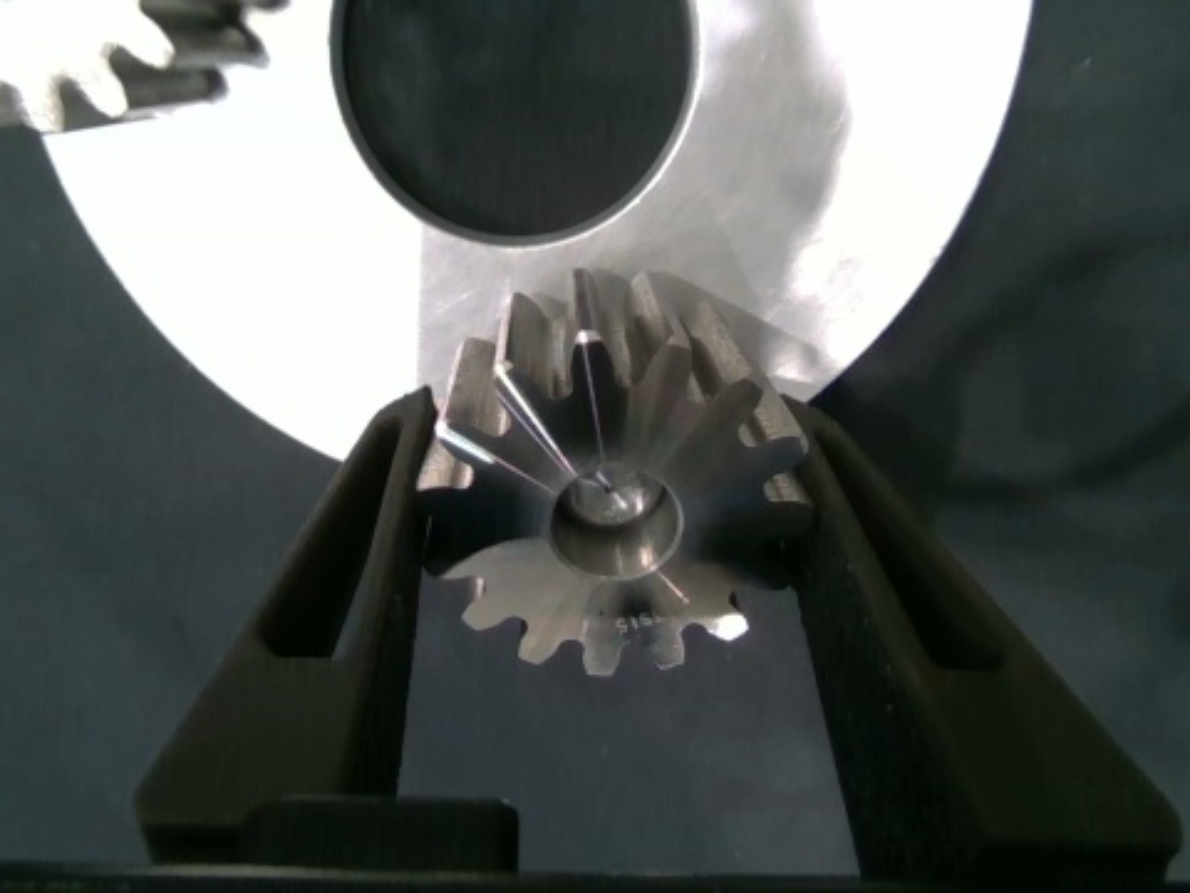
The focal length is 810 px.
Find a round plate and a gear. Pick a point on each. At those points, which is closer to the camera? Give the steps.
Round plate: pixel (321, 296), depth ≈ 13.2 cm
Gear: pixel (608, 482), depth ≈ 10.5 cm
Comparison: 10.5 < 13.2
Closer to the camera: gear
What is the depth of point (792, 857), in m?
0.197
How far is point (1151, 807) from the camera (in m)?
0.065
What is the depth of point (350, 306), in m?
0.132
